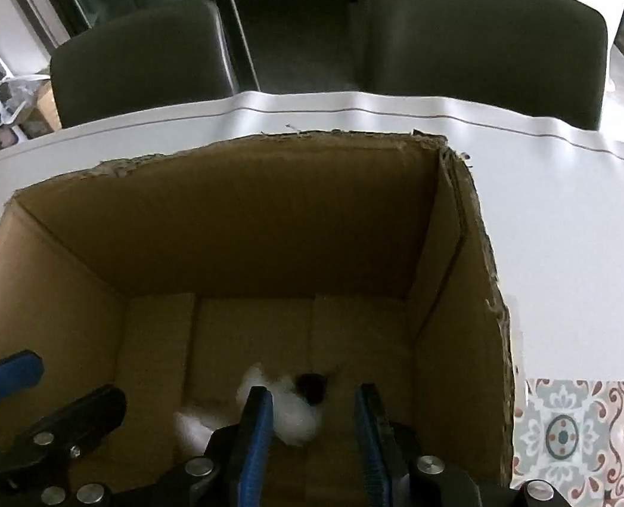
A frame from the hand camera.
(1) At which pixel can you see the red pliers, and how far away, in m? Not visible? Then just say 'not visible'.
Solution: not visible
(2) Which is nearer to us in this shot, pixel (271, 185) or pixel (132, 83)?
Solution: pixel (271, 185)
